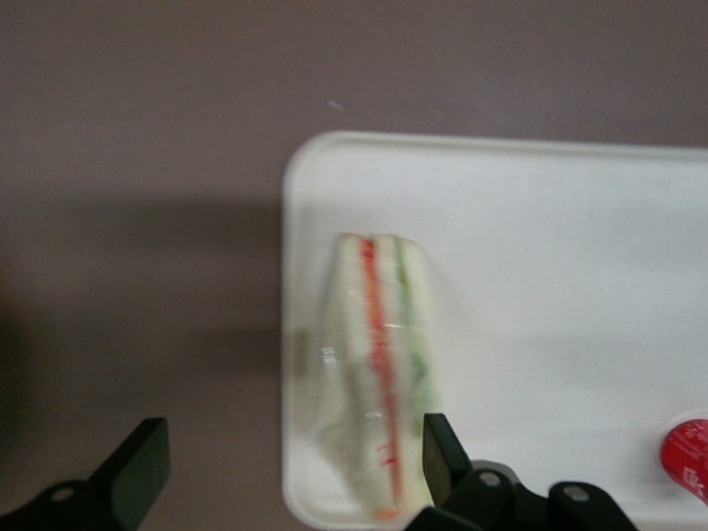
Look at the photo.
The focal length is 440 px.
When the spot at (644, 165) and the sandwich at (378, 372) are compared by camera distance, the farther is the spot at (644, 165).
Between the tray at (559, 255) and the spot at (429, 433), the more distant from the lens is the tray at (559, 255).
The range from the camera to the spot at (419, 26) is 25.1 cm.
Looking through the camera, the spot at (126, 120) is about 26.3 cm away.
